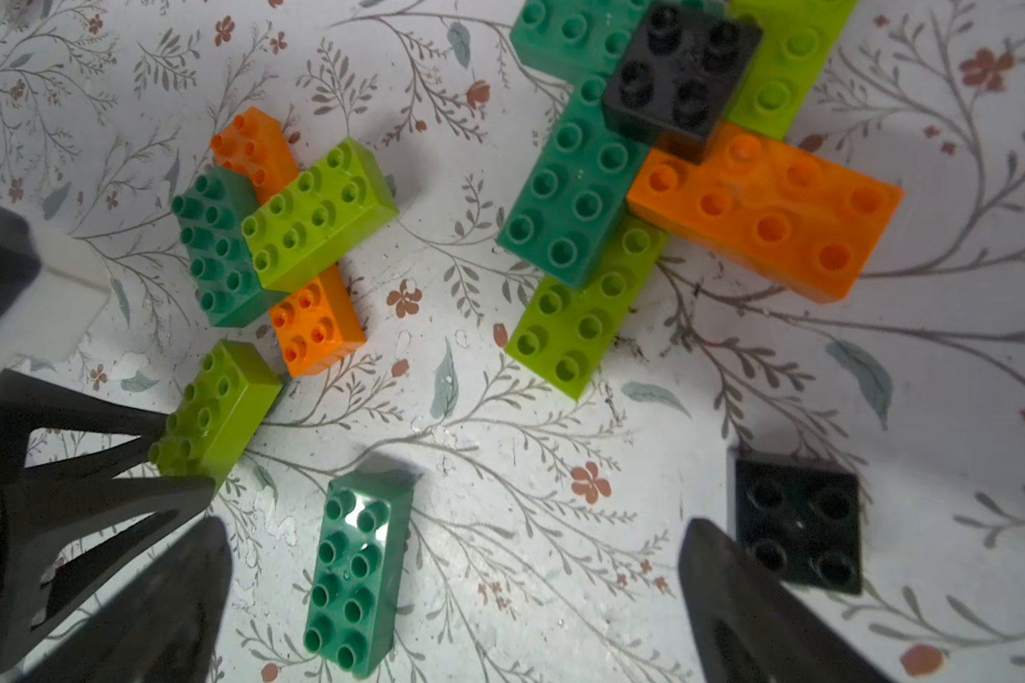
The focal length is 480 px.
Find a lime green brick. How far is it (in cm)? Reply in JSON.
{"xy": [335, 207], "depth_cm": 20.6}
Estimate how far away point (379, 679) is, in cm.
20.8
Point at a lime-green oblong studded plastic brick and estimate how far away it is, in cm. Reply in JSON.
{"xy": [569, 324], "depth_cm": 17.5}
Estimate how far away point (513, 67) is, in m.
0.217
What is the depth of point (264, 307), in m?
0.227
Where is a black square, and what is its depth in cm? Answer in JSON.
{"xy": [670, 87], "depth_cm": 13.7}
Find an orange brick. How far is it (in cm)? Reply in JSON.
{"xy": [771, 207], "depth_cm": 13.8}
